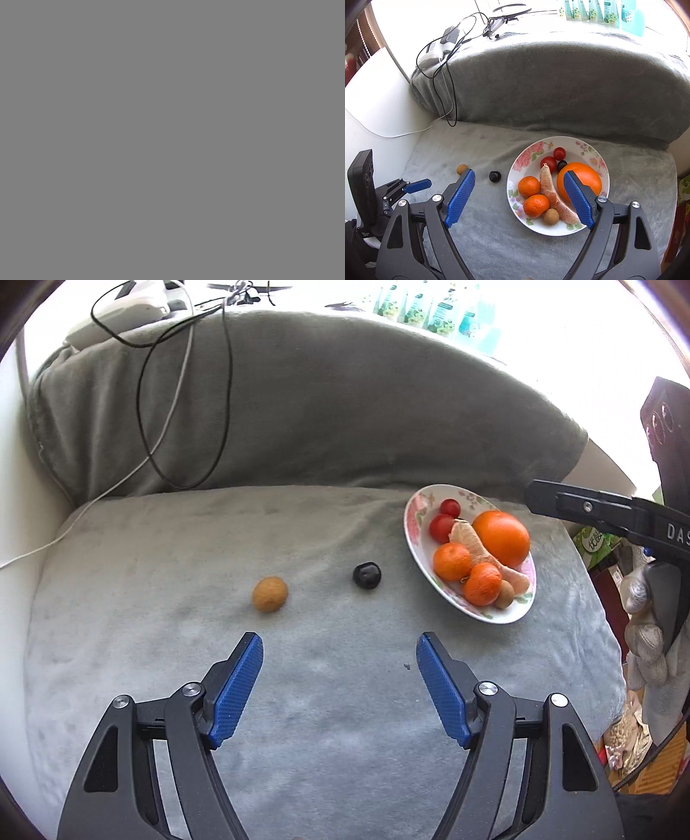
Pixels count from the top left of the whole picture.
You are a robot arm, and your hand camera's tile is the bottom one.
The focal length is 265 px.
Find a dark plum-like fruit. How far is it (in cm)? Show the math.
Pixel: (367, 575)
Opposite edges: (353, 582), (381, 570)
Apparent size = √((381 - 353)² + (582 - 570)²) = 30 px
True size ≈ 2.6 cm
Distance = focal length · true size / apparent size = 265 · 2.6 / 30 = 23.0 cm
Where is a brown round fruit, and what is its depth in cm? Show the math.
Pixel: (269, 593)
Opposite edges: (255, 609), (283, 581)
Apparent size = √((283 - 255)² + (609 - 581)²) = 40 px
True size ≈ 3.1 cm
Distance = focal length · true size / apparent size = 265 · 3.1 / 40 = 20.5 cm
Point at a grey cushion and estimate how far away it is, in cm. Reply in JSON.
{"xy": [172, 547], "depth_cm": 22.1}
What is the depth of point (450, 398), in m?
0.238
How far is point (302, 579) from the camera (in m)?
0.232
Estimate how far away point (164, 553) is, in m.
0.216
